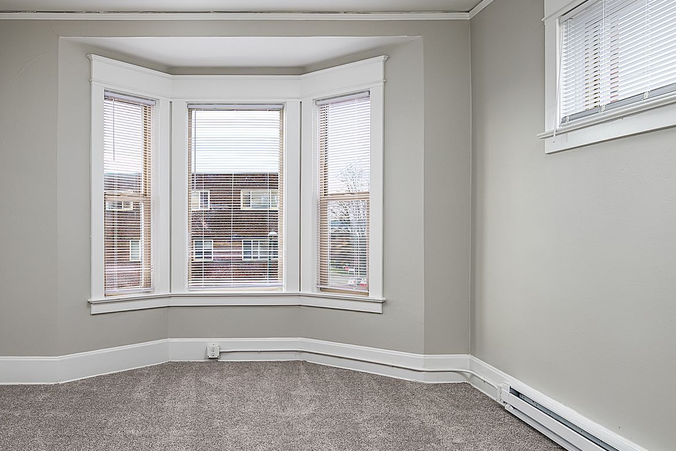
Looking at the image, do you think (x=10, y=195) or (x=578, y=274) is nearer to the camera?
(x=578, y=274)

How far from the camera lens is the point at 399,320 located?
4.57 meters

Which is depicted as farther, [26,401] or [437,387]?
[437,387]

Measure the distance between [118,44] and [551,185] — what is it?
314 cm

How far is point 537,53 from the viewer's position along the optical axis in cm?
359

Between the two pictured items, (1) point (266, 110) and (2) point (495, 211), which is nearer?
(2) point (495, 211)

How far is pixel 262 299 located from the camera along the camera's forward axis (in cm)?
493

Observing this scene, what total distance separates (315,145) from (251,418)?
232 centimetres

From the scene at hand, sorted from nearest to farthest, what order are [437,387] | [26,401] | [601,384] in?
[601,384] → [26,401] → [437,387]

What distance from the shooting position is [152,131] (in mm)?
4733

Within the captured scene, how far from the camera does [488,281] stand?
4210 mm

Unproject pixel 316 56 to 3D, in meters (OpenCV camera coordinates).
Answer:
(-0.19, -1.36, 4.73)

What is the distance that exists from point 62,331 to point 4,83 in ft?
6.07

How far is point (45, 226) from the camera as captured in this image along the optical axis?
4.10m

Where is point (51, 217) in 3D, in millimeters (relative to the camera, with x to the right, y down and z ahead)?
(-2091, -57, 4109)

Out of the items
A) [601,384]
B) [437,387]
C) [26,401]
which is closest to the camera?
[601,384]

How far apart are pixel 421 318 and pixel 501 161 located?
1279 millimetres

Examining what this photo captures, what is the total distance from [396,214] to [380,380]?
1.24m

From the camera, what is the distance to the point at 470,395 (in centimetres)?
417

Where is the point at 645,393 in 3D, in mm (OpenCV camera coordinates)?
(1293, 715, 2708)

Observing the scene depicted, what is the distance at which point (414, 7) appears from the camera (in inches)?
170

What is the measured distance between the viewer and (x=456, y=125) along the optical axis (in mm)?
4472

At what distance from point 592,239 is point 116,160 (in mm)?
3366
